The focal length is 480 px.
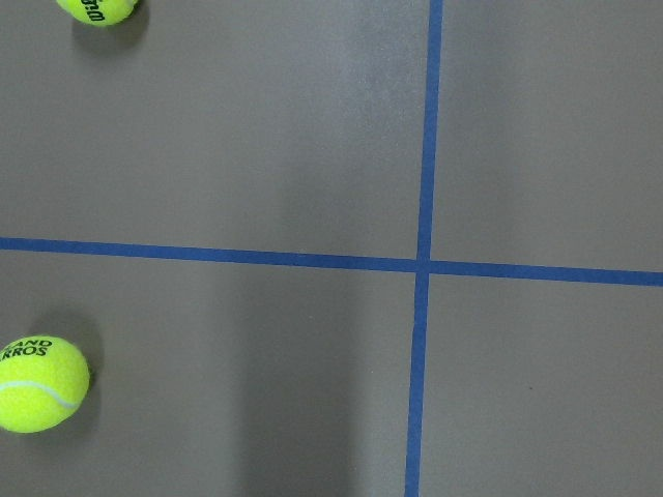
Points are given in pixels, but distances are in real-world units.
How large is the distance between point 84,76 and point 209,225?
173 mm

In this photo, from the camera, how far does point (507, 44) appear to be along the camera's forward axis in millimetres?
371

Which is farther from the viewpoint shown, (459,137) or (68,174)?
(68,174)

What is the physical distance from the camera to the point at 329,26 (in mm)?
387

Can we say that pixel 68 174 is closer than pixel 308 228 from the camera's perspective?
No

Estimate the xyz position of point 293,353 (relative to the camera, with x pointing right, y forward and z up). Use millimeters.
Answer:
(-29, 368, -82)

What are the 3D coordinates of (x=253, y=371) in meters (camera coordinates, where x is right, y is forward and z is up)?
(-0.061, 0.370, -0.097)

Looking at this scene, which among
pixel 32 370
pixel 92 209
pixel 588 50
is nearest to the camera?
pixel 32 370

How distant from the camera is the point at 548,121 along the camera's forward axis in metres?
0.362

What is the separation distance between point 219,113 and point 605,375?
356 millimetres

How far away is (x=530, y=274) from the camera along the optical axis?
0.354 meters

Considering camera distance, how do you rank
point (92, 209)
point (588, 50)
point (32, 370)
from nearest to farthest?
point (32, 370)
point (588, 50)
point (92, 209)

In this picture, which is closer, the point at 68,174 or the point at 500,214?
the point at 500,214

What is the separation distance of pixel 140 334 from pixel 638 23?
0.456m

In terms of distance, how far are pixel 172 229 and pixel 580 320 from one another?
1.050 feet

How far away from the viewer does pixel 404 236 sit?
1.203 ft

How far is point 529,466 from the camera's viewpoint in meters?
0.343

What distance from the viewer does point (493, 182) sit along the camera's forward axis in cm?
36.3

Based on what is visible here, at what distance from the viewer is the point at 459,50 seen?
374 mm

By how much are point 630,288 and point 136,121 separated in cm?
40.6

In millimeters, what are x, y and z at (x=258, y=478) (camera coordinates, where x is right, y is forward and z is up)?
(-56, 363, -177)

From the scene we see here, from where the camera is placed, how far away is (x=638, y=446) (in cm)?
33.7

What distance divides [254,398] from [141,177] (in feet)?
0.658
